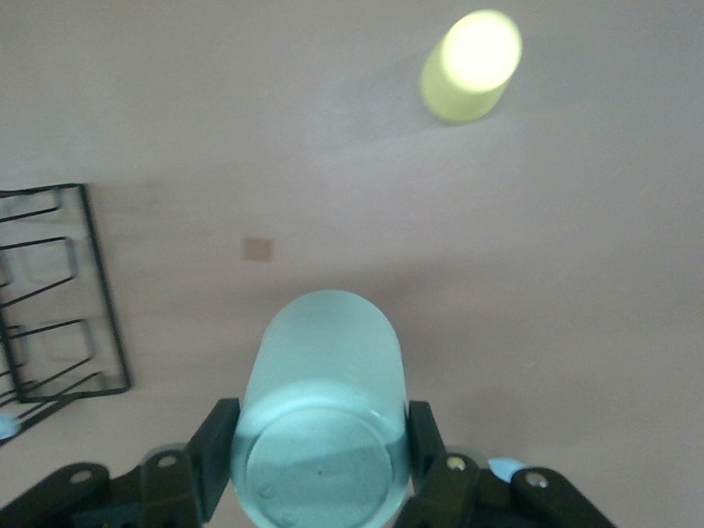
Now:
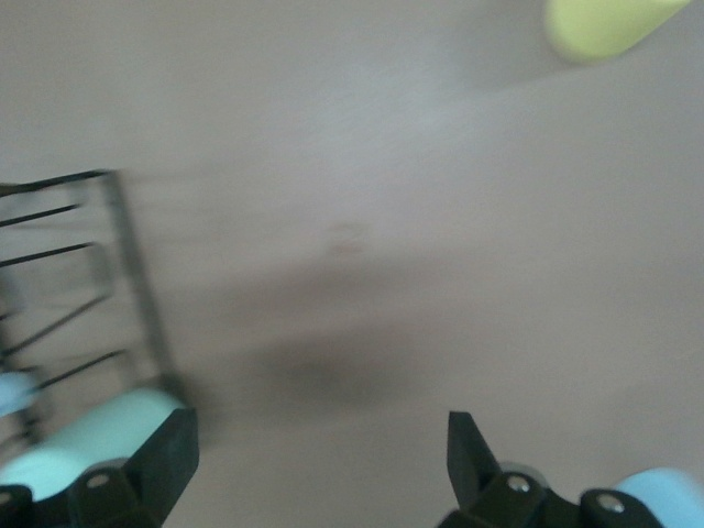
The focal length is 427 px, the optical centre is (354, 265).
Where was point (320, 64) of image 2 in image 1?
[242, 112]
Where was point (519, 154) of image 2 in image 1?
[396, 192]
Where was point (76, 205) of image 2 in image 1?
[58, 207]
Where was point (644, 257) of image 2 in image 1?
[498, 283]
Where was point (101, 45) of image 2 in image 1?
[81, 89]
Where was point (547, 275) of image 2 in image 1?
[416, 291]
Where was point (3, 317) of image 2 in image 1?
[3, 285]
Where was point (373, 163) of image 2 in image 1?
[280, 191]
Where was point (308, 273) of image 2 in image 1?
[227, 273]
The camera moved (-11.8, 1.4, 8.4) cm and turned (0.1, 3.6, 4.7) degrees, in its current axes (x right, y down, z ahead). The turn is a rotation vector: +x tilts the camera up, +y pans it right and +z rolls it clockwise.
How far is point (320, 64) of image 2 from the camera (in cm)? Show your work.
Same point in image 1: (242, 112)
Lens distortion: small
Corrected for the turn = (242, 112) rotated by (-0.1, -3.6, -4.7) degrees = (200, 121)
Shift in x = 200 − 320 = -120 px
Pixels from centre = 200 − 354 = -154 px
Depth = (focal length × move right − pixels from centre × move ahead) ÷ shift = (427 × (-11.8) − (-154) × 8.4) ÷ (-120) = (-5038.6 − (-1293.6)) ÷ (-120) = -3745 ÷ (-120) = 31.2 cm
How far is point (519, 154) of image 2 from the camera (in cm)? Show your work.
Same point in image 1: (396, 192)
Lens distortion: small
Corrected for the turn = (396, 192) rotated by (-0.1, -3.6, -4.7) degrees = (363, 191)
Shift in x = 363 − 519 = -156 px
Pixels from centre = 363 − 354 = 9 px
Depth = (focal length × move right − pixels from centre × move ahead) ÷ shift = (427 × (-11.8) − 9 × 8.4) ÷ (-156) = (-5038.6 − 75.6) ÷ (-156) = -5114.2 ÷ (-156) = 32.8 cm
